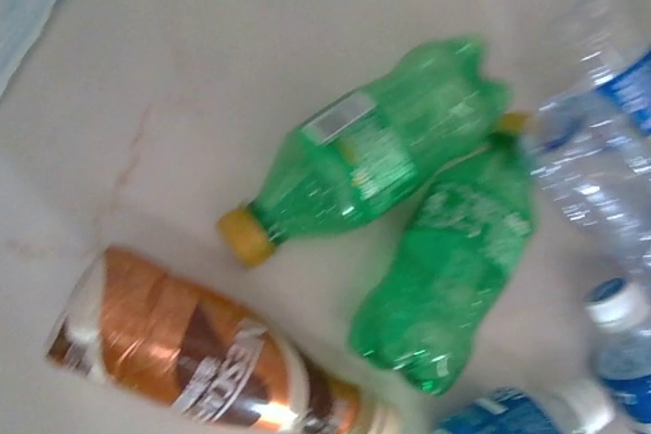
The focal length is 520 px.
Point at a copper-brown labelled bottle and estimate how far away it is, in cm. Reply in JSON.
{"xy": [192, 359], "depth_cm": 21.0}
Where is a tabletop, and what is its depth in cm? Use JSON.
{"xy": [203, 74], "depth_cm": 27.9}
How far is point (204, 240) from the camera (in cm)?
27.3
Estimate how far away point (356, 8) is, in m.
0.306
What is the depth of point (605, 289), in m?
0.305
